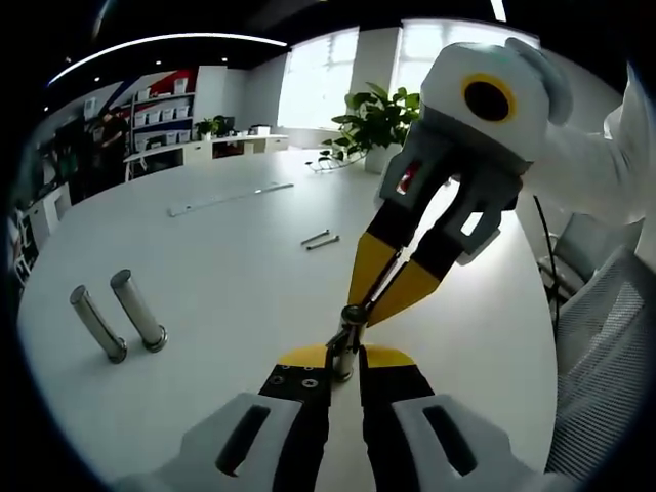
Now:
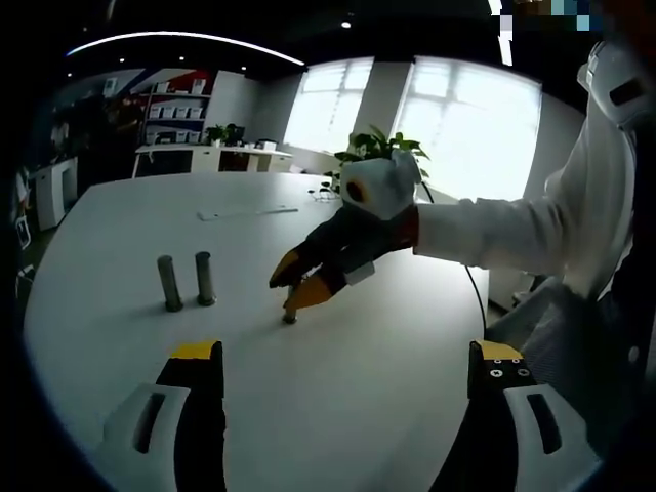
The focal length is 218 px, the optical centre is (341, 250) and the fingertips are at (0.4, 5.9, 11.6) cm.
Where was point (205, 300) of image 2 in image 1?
[150, 343]
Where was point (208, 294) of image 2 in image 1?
[151, 333]
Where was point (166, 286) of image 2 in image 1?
[92, 328]
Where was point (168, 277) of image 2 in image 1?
[89, 315]
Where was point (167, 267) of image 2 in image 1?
[82, 302]
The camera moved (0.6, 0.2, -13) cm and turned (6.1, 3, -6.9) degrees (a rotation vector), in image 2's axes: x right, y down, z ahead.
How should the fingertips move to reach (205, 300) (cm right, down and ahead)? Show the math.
Match in image 1: (150, 343)
Lens distortion: too large to triangulate
Depth ≈ 22.2 cm
Right of the camera ≈ -16.5 cm
Down from the camera ≈ 6.1 cm
From the fingertips = (right, down, depth) - fingertips = (-16.5, 6.1, 22.2) - (0.4, 5.9, 11.6) = (-16.9, 0.2, 10.6) cm
Would closing now pinch that exact spot? no
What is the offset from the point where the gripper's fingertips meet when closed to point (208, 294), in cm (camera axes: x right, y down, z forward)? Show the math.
Match in image 1: (151, 333)
Lens distortion: too large to triangulate
Depth ≈ 22.1 cm
Right of the camera ≈ -15.9 cm
Down from the camera ≈ 5.2 cm
From the fingertips = (right, down, depth) - fingertips = (-15.9, 5.2, 22.1) - (0.4, 5.9, 11.6) = (-16.3, -0.7, 10.5) cm
Would closing now pinch that exact spot? no
